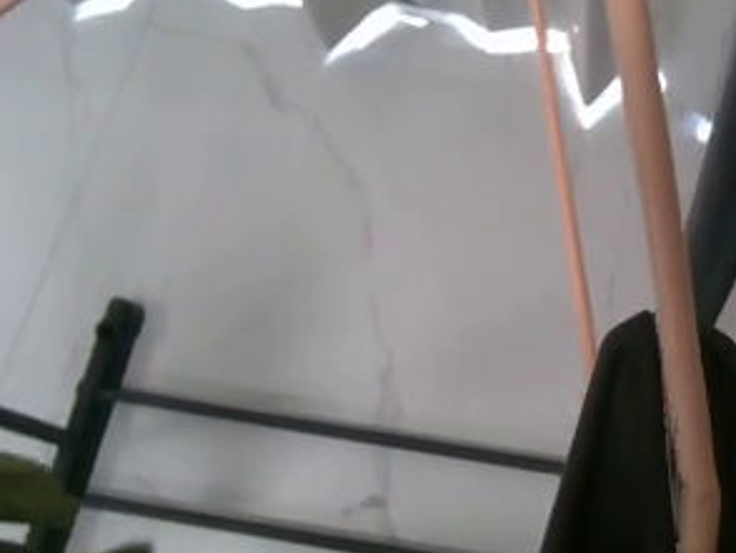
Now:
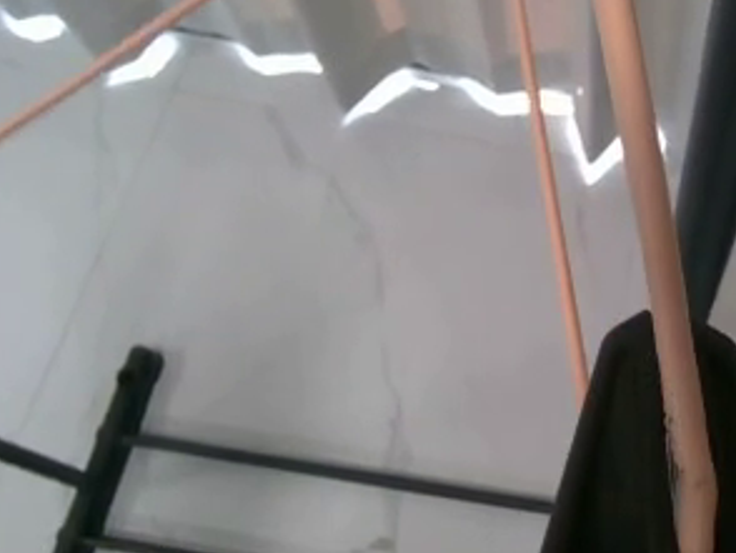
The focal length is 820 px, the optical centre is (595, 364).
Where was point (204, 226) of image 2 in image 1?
[182, 171]
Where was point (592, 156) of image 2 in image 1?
[588, 98]
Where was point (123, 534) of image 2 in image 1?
[107, 492]
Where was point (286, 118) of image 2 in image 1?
[266, 56]
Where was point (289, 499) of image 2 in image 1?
[277, 456]
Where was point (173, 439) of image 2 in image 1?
[156, 394]
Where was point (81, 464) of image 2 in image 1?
[61, 421]
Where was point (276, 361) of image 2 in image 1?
[261, 314]
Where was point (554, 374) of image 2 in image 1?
[549, 327]
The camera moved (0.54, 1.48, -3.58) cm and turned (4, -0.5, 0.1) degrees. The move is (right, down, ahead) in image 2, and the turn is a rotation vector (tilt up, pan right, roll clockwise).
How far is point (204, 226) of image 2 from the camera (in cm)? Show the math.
Match in image 1: (182, 171)
Lens distortion: small
Without the rotation = (182, 171) rotated by (-4, 0.5, -0.1) degrees = (196, 232)
Parallax in x = 196 - 204 = -8 px, too small to triangulate
Depth by eye: about 125.8 cm
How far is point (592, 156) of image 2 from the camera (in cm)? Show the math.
Match in image 1: (588, 98)
Lens distortion: small
Without the rotation = (588, 98) rotated by (-4, 0.5, -0.1) degrees = (595, 160)
Parallax in y = 160 - 156 = 4 px, too small to triangulate
Depth by eye: about 128.7 cm
